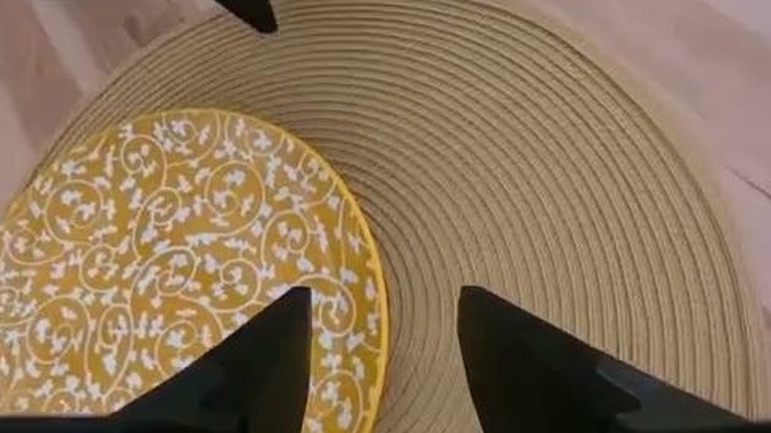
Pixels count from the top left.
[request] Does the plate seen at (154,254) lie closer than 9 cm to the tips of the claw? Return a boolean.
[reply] false
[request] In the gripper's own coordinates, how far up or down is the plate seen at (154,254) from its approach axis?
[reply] 4.9 cm down
